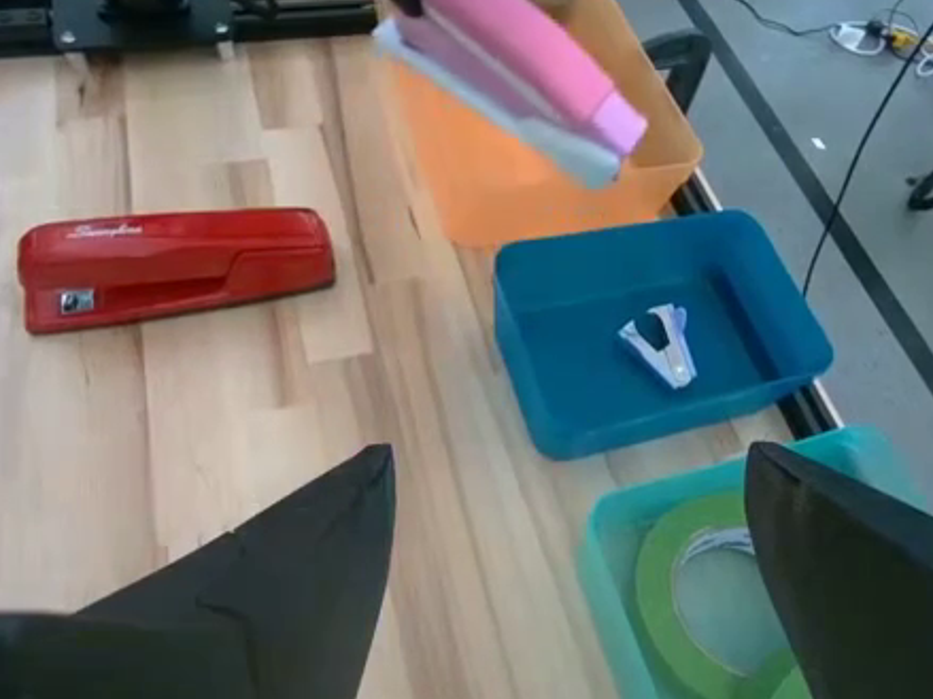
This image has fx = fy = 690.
> Treated as a south-up map, would the green tape roll at <691, 574> lie to the north of the stapler remover at <655, 357>?
yes
> Seen from the wrist camera, if the arm fetches the stapler remover at <655, 357> and brings it back to the gripper's starting point, is the trip out a move to the left?
no
> Sweeping left in the camera image, does the gripper travel toward or away from the green tape roll at <691, 574>?
away from
> If this photo were placed immediately to the left of another photo, would the green tape roll at <691, 574> be closer to the join than to this photo's outer edge?
yes
